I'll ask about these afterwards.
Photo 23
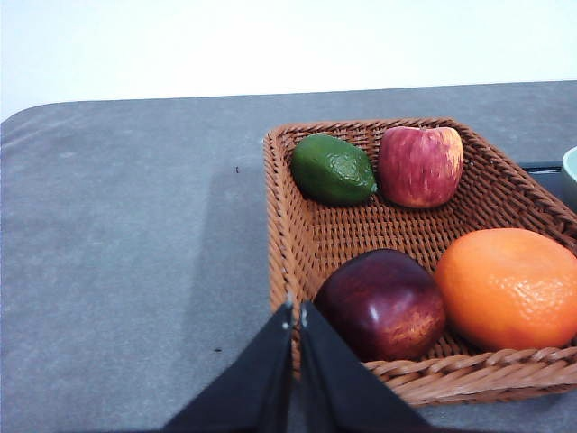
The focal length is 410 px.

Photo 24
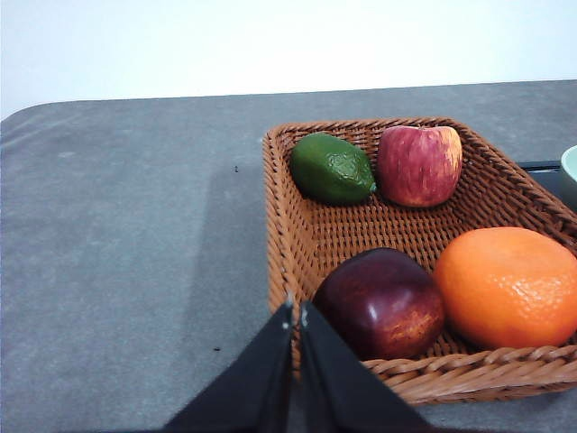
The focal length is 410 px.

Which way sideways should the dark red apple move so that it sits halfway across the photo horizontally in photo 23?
left
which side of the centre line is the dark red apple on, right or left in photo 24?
right
